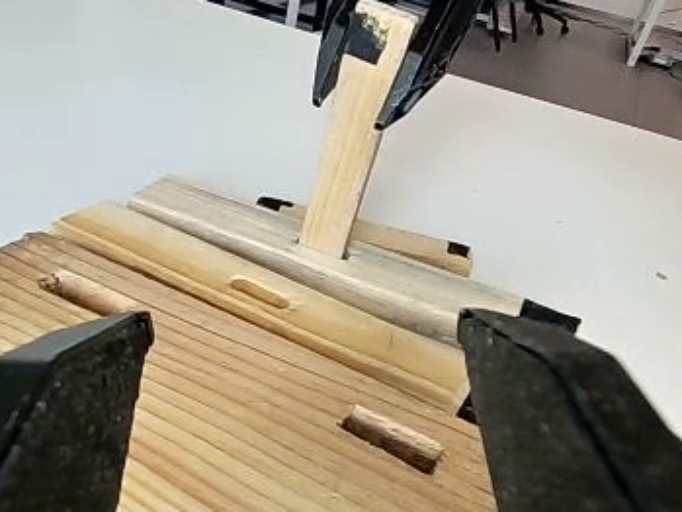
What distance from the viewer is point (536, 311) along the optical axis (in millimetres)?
303

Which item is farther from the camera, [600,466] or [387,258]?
[387,258]

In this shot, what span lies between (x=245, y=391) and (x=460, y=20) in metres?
0.186

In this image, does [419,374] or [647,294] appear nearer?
[419,374]

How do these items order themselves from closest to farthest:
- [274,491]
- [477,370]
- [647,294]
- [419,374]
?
[477,370]
[274,491]
[419,374]
[647,294]

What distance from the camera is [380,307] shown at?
266 millimetres

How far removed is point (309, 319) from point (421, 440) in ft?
0.216

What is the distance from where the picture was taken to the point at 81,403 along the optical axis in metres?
0.071

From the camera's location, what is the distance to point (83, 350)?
0.249 ft

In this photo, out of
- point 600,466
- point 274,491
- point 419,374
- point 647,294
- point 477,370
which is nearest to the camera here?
point 600,466

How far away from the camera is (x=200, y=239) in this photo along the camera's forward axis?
262 millimetres

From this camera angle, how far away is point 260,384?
0.199 metres

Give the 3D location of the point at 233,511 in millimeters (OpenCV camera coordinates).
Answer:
(-29, 69, 155)

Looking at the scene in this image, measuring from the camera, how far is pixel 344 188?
0.272 m

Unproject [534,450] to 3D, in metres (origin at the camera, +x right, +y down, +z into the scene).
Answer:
(0.023, 0.024, 0.074)

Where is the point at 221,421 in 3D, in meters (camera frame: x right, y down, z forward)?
(-0.037, 0.052, 0.181)

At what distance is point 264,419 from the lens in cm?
18.6

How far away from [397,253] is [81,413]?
23.6 cm

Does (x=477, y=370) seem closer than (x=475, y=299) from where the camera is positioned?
Yes

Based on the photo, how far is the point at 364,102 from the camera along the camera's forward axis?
0.849ft

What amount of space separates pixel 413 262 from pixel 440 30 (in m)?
0.104

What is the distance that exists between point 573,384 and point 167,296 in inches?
7.20

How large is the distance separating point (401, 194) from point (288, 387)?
0.714 ft
